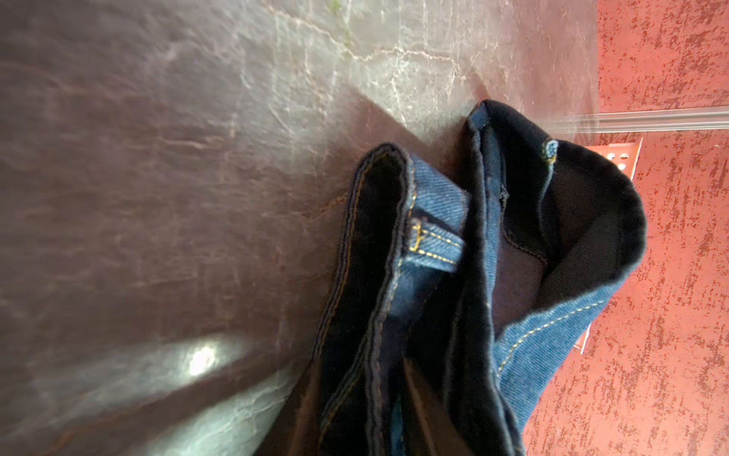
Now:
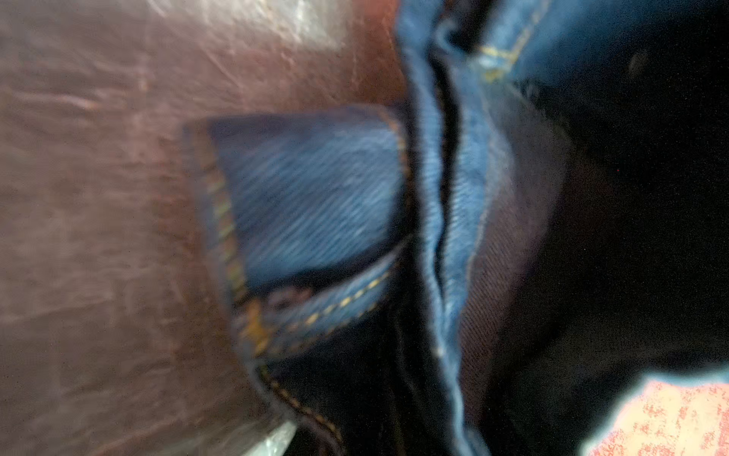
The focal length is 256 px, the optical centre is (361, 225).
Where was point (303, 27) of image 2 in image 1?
[335, 90]
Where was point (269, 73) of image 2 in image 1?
[309, 123]
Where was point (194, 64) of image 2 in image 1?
[264, 119]
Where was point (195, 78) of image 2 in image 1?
[263, 128]
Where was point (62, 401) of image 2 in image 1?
[158, 345]
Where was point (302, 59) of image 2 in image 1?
[332, 112]
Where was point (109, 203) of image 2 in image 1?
[203, 210]
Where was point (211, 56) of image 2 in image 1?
[274, 112]
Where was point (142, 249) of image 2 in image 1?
[218, 243]
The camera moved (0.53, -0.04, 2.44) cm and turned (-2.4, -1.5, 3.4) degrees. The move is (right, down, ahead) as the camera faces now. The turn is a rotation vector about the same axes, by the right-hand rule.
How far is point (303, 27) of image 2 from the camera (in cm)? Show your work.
Same point in image 1: (335, 90)
Lens distortion: small, but non-square pixels can throw off triangulation
Depth ≈ 6.8 cm
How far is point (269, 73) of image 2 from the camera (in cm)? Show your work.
Same point in image 1: (309, 123)
Lens distortion: small, but non-square pixels can throw off triangulation
Depth ≈ 6.5 cm
